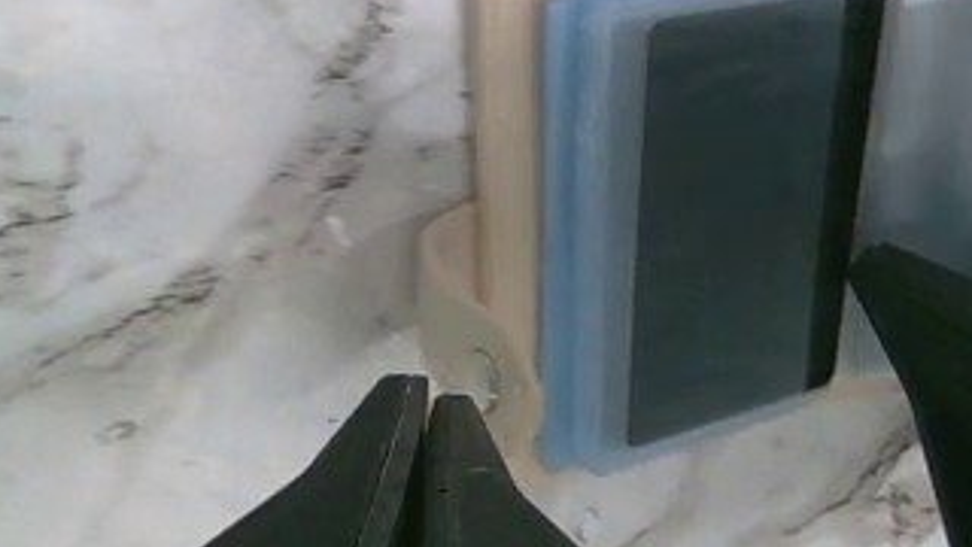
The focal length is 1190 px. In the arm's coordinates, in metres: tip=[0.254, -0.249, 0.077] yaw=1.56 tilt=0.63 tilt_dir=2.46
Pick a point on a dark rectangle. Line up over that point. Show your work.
Dark rectangle: pixel (754, 89)
Spot straight below the gripper: (279, 252)
Error right in the image ≈ 0.085 m
Error up in the image ≈ 0.022 m
Image right, in the arm's axes = (cos(yaw), sin(yaw)) = (cos(1.56), sin(1.56)) = (0.011, 1.000)
Image up, in the arm's axes = (-sin(yaw), cos(yaw)) = (-1.000, 0.011)
Move = error right × image right + error up × image up = 0.085 × (0.011, 1.000) + 0.022 × (-1.000, 0.011) = (-0.021, 0.085) m
New position = tip + move = (0.254, -0.249) + (-0.021, 0.085) = (0.233, -0.164) m
Distance to move = √((-0.021)² + 0.085²) = 0.088 m
Lined up before moving (within 0.02 m)? 0.088 ≥ 0.02, so no
